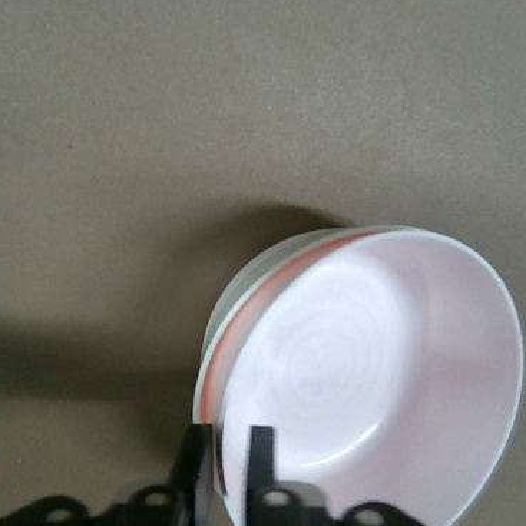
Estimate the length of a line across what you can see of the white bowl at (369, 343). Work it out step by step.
True span ≈ 11.9 cm
Edges: (197, 382), (520, 377)
Span in pixels = sqrt((520 - 197)^2 + (382 - 377)^2) = 323 px
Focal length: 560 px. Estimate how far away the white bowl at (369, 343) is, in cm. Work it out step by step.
Depth = focal length * true span / span in pixels = 560 * 11.9 / 323 = 20.6 cm
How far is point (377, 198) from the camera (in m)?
0.218
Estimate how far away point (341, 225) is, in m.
0.216
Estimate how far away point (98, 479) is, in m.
0.217
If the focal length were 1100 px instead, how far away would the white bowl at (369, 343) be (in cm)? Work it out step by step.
Depth = focal length * true span / span in pixels = 1100 * 11.9 / 323 = 40.5 cm
